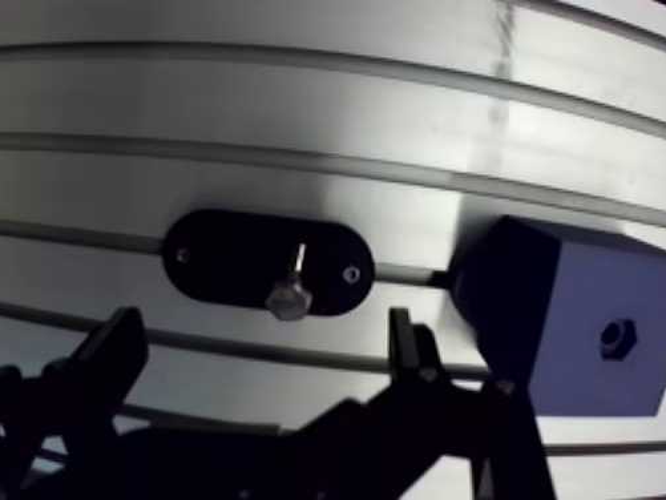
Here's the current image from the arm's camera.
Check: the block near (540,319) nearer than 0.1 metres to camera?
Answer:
No.
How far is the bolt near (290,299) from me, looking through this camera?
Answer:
0.199 metres.
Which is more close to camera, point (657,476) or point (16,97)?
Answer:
Point (16,97).
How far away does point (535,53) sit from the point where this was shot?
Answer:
0.228 metres.
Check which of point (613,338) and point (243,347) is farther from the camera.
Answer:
Point (243,347).
